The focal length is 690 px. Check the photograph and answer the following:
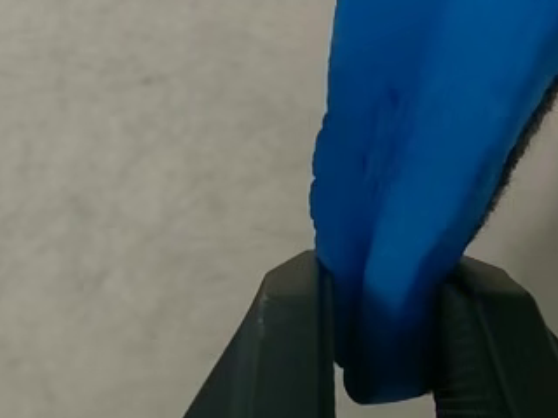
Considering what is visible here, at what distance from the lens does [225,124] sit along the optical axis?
0.563 feet

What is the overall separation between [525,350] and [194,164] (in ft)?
0.370

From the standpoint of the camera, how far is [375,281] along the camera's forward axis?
86 mm

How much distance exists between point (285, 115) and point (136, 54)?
48mm

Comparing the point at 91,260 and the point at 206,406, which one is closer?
the point at 206,406

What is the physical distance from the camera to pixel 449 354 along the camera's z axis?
8.0 centimetres

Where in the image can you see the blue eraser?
[464, 44]

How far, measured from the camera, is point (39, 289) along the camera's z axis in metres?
0.168

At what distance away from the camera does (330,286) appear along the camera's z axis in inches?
3.29

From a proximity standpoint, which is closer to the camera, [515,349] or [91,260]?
[515,349]

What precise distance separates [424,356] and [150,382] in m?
0.085

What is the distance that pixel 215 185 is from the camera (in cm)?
16.6

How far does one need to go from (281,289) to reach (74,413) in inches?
3.74

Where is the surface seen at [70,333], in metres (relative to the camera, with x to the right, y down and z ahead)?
(-0.048, 0.029, 0.162)

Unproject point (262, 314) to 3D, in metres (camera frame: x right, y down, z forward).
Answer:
(-0.002, 0.012, 0.076)

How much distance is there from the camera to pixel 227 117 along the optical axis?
0.172m

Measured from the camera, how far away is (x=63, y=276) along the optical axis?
0.167m

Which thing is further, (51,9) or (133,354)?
(51,9)
